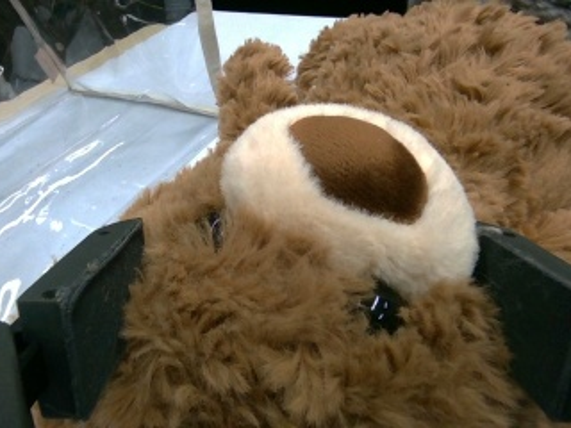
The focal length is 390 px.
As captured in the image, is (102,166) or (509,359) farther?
(102,166)

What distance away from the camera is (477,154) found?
0.126 meters

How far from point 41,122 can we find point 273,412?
14.96 inches

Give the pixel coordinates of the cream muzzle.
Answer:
(350, 161)

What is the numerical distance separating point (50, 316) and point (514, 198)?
12.2 centimetres

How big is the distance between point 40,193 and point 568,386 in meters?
0.310

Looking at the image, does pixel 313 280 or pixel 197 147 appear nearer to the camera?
pixel 313 280

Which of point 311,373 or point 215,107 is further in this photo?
point 215,107

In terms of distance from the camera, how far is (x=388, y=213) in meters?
0.085

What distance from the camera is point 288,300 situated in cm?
7.9

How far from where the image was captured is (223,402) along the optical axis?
0.242 feet

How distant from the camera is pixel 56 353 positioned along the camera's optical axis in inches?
2.39

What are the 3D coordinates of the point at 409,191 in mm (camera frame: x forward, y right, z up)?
(83, 26, 5)

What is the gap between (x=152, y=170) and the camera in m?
0.283

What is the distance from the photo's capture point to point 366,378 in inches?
2.93

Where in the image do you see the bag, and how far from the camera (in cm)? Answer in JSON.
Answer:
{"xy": [65, 179], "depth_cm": 28.4}

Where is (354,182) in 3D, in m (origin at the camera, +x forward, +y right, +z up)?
(0.084, 0.015, 0.007)

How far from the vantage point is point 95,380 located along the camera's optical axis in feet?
0.221

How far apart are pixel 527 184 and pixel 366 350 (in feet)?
0.248
